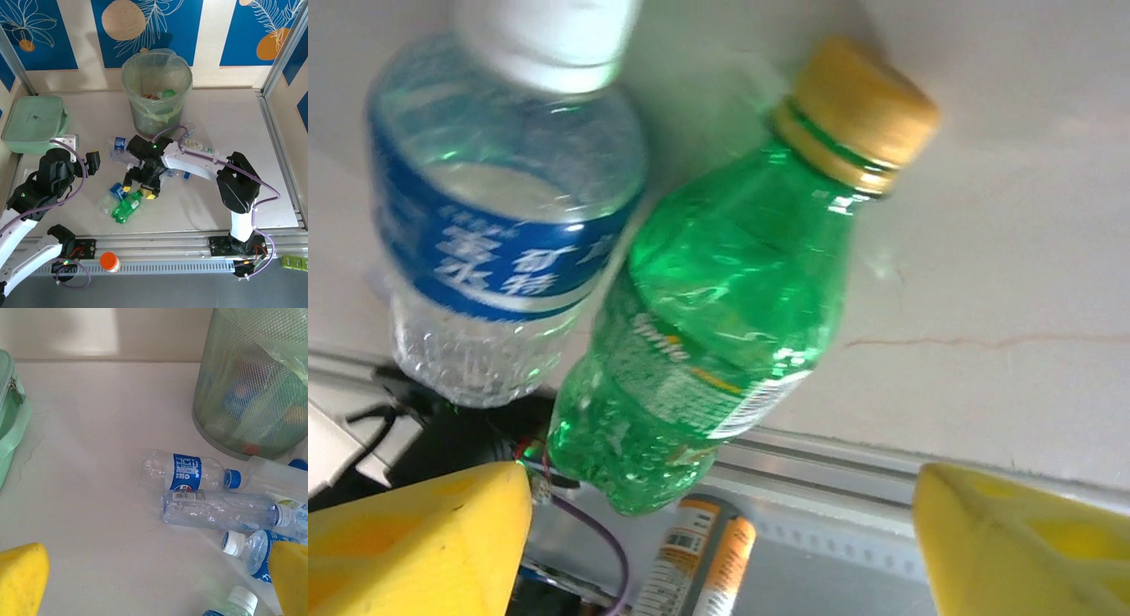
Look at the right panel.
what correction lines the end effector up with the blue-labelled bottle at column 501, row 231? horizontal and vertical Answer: left 4.7 cm / up 3.9 cm
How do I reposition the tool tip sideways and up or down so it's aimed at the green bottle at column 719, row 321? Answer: left 0.1 cm / up 1.8 cm
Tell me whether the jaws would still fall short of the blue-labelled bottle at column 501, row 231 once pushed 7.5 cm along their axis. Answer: no
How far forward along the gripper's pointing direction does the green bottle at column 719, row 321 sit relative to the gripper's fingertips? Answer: 3.3 cm
